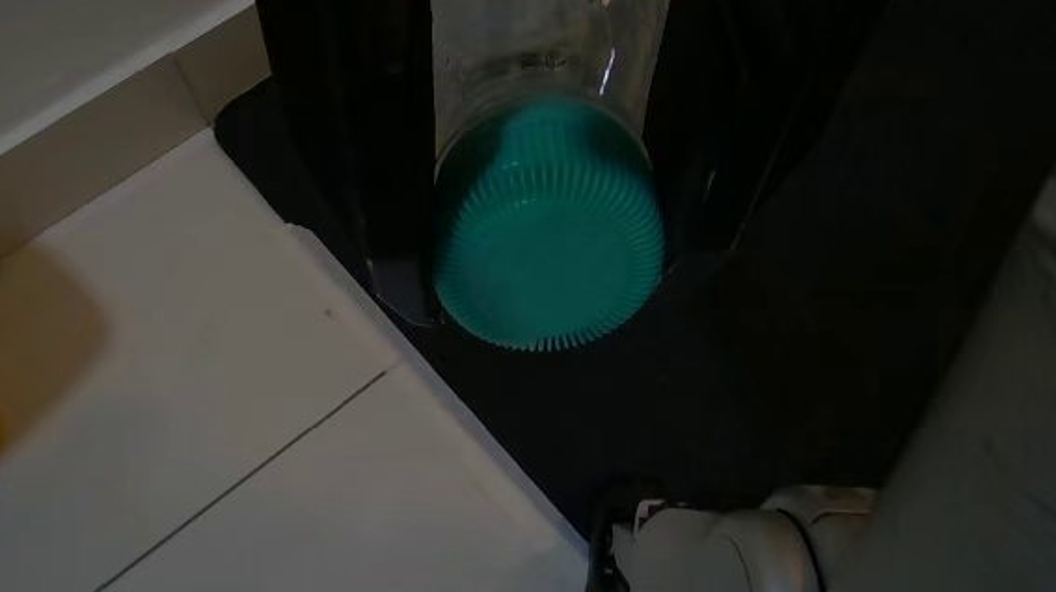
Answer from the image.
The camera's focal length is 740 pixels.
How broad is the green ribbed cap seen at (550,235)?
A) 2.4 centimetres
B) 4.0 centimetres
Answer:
A)
